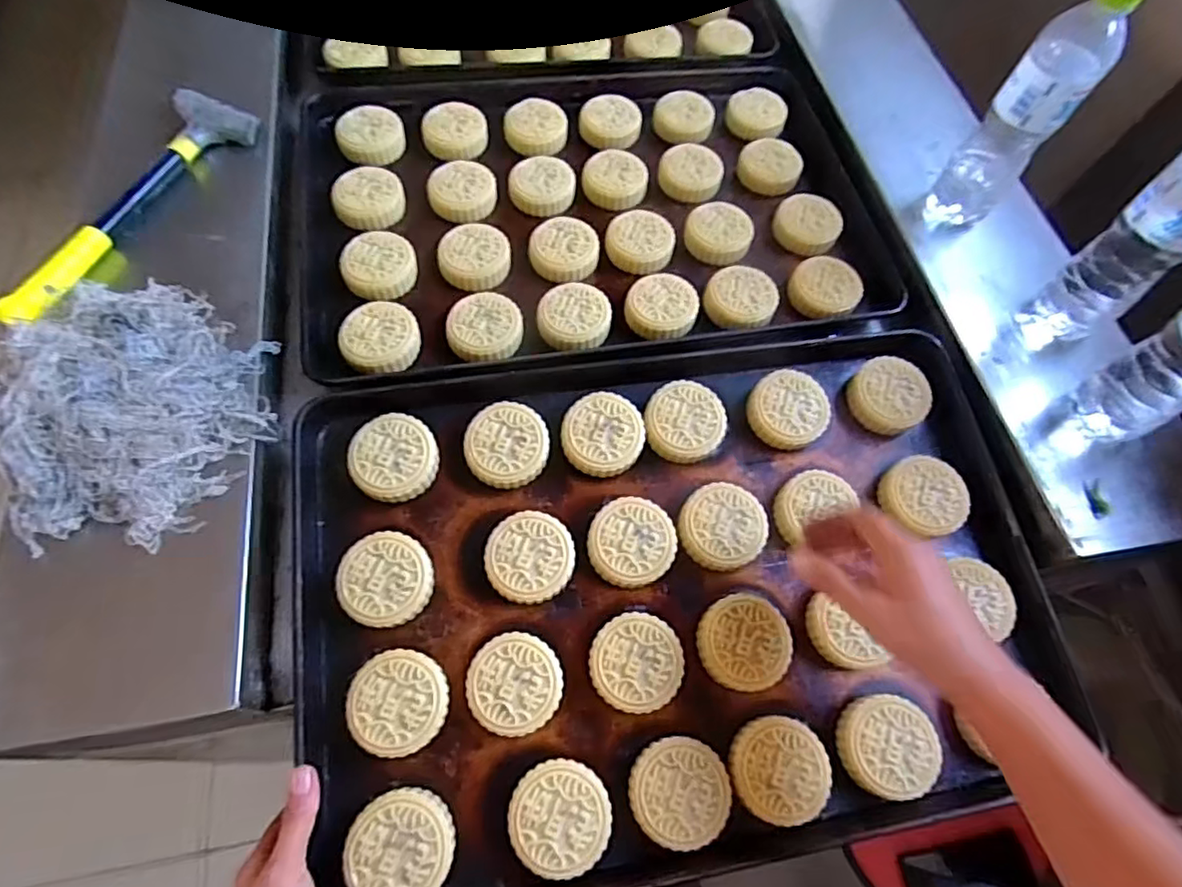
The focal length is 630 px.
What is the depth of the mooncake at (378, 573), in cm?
49.5
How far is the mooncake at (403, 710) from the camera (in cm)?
46.1
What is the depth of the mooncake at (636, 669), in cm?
48.6
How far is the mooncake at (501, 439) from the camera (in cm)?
54.6
